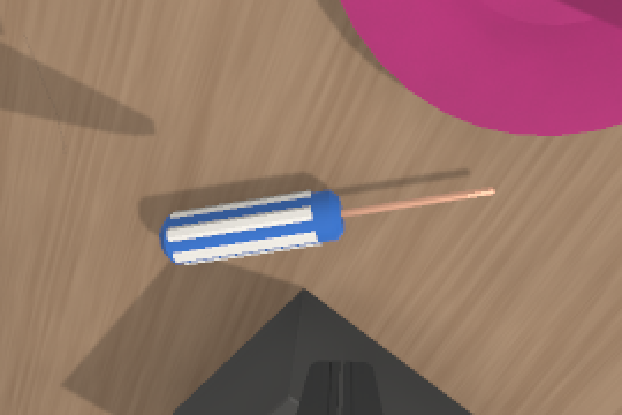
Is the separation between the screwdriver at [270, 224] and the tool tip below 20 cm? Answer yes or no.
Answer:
yes
